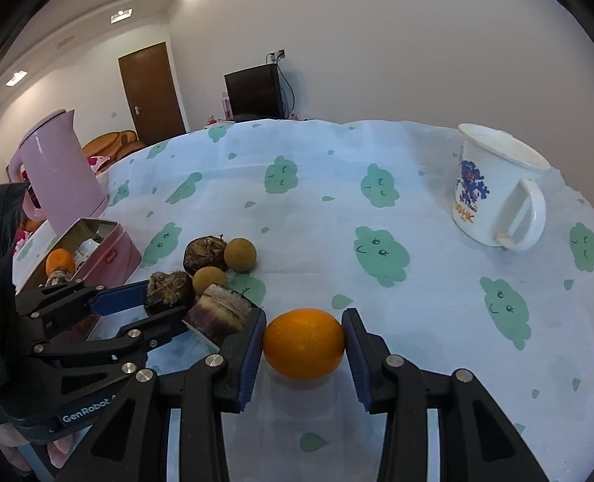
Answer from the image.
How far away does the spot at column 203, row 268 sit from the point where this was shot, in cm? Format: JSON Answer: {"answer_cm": 16.6}
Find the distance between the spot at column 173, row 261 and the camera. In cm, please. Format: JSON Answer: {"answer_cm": 20.6}
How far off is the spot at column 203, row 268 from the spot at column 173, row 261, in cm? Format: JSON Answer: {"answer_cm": 6.3}
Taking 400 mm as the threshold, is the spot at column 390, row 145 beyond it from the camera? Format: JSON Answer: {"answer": false}
